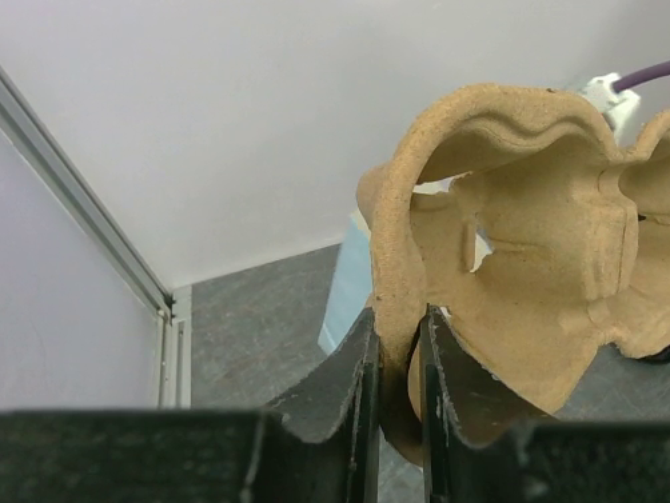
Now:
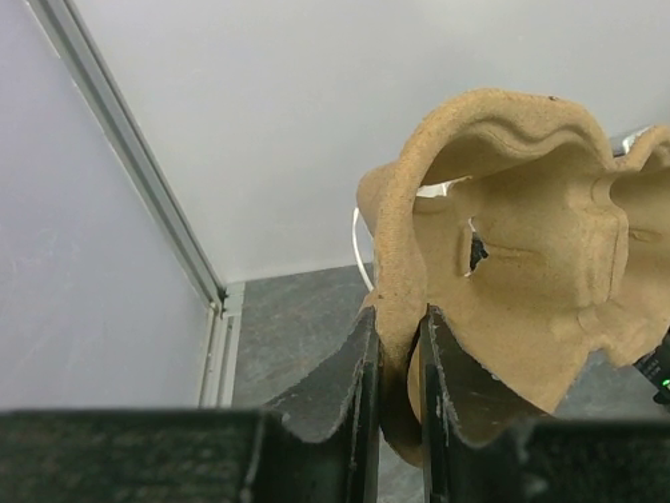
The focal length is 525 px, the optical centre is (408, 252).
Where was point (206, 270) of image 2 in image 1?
[148, 277]
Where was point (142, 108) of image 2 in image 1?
[52, 115]
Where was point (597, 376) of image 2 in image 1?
hidden
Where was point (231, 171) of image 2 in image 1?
[159, 172]
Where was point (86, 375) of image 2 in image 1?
[26, 398]
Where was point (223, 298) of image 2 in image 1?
[170, 304]
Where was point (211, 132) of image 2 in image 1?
[132, 133]
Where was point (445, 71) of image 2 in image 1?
[364, 46]
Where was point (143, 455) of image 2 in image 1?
on the gripper
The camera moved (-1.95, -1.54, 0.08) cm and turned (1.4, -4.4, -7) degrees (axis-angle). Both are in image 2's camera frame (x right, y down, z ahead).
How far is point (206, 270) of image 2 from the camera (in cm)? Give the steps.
In image 1: (148, 277)
Lens distortion: small
With the camera's turn undone = (148, 277) rotated by (-1.4, 4.4, 7) degrees = (194, 260)
Parallax in x = 194 − 206 = -12 px
Pixels from centre = 194 − 408 = -214 px
Depth = (focal length × move right − pixels from centre × move ahead) / parallax = (525 × (-1.95) − (-214) × 0.08) / (-12) = (-1023.75 − (-17.12)) / (-12) = -1006.63 / (-12) = 83.9 cm
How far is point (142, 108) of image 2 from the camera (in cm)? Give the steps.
In image 1: (52, 115)
Lens distortion: small
With the camera's turn undone = (52, 115) rotated by (-1.4, 4.4, 7) degrees = (127, 97)
Parallax in x = 127 − 142 = -15 px
Pixels from centre = 127 − 408 = -281 px
Depth = (focal length × move right − pixels from centre × move ahead) / parallax = (525 × (-1.95) − (-281) × 0.08) / (-15) = (-1023.75 − (-22.48)) / (-15) = -1001.27 / (-15) = 66.8 cm
